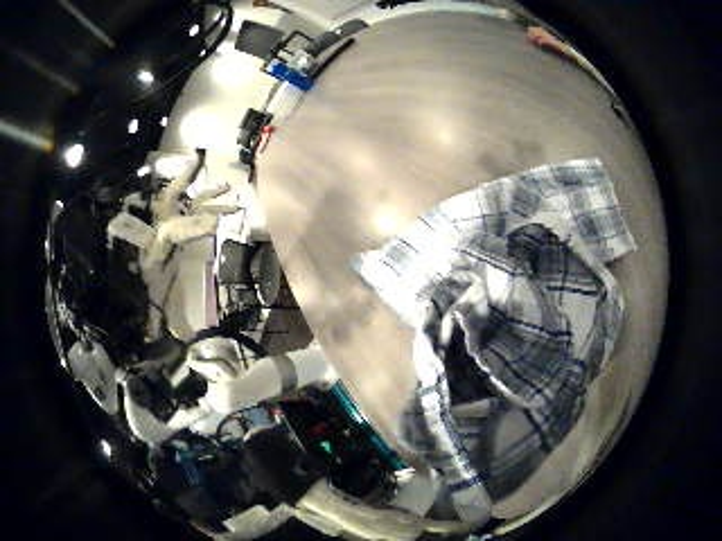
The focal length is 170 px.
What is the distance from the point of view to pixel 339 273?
316 mm

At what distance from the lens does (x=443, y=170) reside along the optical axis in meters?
0.196

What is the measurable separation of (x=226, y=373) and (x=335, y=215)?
386 millimetres

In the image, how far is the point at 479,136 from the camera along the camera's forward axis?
15.8 centimetres

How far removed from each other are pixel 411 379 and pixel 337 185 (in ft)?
1.230

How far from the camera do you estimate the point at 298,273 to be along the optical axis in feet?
1.355

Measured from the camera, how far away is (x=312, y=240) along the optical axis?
15.02 inches

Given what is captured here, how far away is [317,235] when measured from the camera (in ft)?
1.219

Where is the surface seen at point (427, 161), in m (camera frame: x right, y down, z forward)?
(0.105, -0.152, 0.211)

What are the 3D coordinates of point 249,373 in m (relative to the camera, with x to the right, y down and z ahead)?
(-0.220, 0.224, 0.282)

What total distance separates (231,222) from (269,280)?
57.29 inches

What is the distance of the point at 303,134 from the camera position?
489mm

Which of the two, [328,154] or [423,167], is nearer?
[423,167]

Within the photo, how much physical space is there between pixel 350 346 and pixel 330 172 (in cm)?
36.8

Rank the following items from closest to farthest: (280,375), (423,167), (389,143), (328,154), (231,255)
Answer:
(423,167) → (389,143) → (280,375) → (328,154) → (231,255)

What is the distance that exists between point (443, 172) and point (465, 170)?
0.031 m

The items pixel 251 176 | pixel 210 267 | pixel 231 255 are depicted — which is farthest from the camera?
pixel 251 176

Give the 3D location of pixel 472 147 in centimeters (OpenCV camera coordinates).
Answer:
(15.6, -15.7, 16.7)

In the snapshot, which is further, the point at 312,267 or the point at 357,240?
the point at 312,267

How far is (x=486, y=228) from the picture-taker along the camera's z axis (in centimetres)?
14.1

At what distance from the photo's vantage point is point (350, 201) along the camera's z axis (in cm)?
30.8

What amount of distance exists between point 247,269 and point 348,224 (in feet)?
4.973

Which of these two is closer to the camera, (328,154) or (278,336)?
(328,154)
